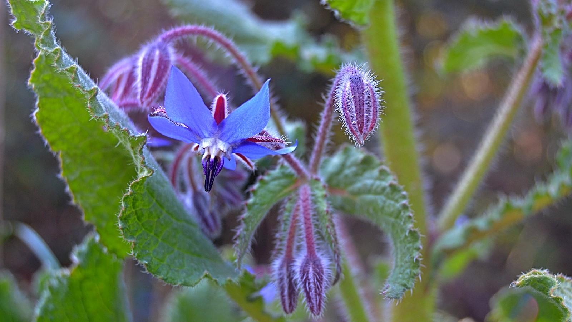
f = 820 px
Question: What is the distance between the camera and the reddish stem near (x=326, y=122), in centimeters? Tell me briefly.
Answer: The depth of the reddish stem near (x=326, y=122) is 14.5 centimeters.

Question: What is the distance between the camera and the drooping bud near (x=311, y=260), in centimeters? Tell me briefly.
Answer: The depth of the drooping bud near (x=311, y=260) is 14.3 centimeters.

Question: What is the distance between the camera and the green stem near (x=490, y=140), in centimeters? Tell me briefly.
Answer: The depth of the green stem near (x=490, y=140) is 18.4 centimeters.

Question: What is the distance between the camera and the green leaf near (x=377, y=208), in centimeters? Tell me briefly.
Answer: The depth of the green leaf near (x=377, y=208) is 15.1 centimeters.

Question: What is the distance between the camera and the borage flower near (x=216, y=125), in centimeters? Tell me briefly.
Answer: The depth of the borage flower near (x=216, y=125) is 13.3 centimeters.

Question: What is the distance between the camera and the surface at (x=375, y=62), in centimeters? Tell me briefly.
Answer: The depth of the surface at (x=375, y=62) is 17.6 centimeters.

